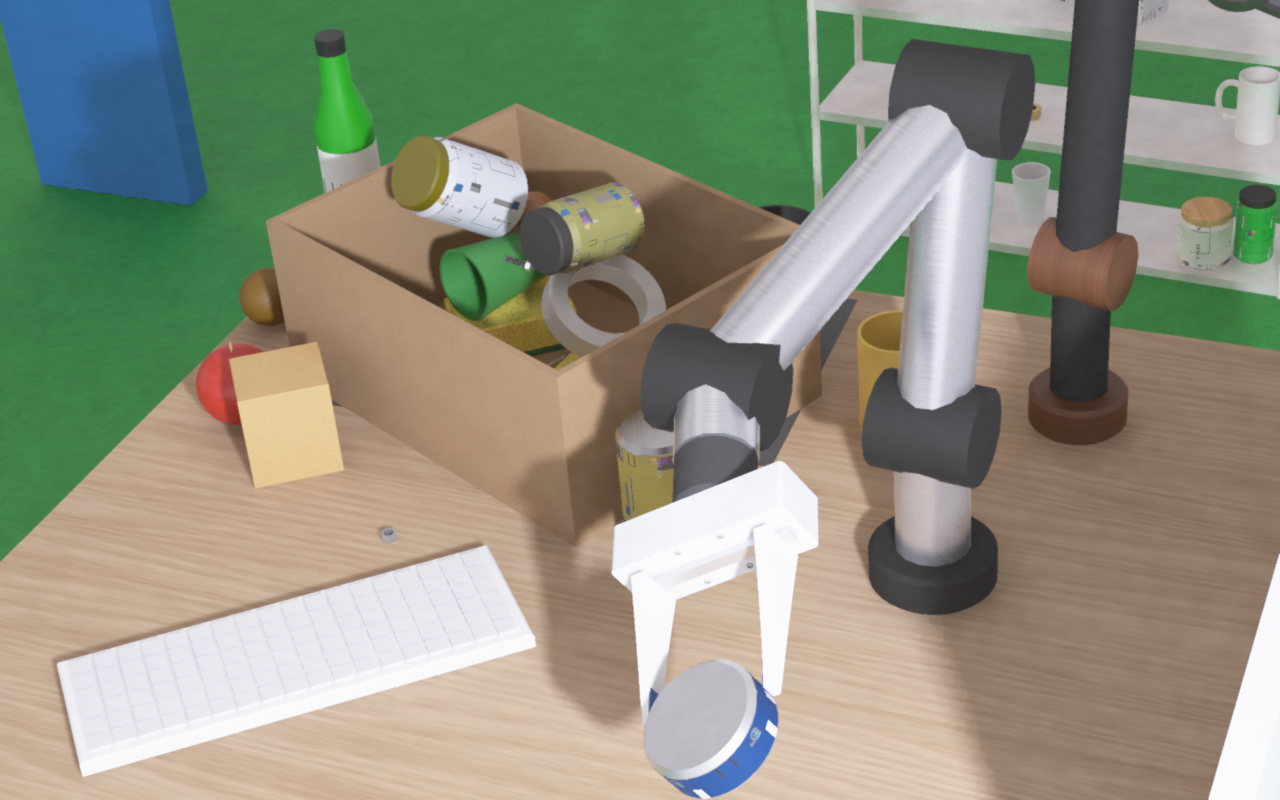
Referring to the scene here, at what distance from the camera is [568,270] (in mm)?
2039

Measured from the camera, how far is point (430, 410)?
1.996 meters

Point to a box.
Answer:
[286,414]

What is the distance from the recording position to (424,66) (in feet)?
15.626

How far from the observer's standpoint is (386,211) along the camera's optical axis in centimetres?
215.9

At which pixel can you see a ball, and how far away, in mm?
[262,298], 2211 mm

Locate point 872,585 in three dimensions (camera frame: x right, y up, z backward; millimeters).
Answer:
(186, -148, -1830)

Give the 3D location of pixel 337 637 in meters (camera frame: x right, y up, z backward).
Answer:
(-0.239, -0.188, -1.809)

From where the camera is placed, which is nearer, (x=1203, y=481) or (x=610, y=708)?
(x=610, y=708)

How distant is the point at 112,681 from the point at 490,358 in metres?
0.396

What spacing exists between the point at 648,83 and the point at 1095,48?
284.9cm

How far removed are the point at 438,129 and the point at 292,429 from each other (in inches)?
101.68

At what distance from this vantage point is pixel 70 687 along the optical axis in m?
1.787

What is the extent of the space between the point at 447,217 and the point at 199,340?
1907 mm

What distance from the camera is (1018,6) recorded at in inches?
148.55

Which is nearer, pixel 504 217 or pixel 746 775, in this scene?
pixel 746 775

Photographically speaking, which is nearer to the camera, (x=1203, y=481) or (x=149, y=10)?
(x=1203, y=481)

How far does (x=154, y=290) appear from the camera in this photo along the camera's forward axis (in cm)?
406.8

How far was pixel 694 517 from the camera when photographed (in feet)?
5.046
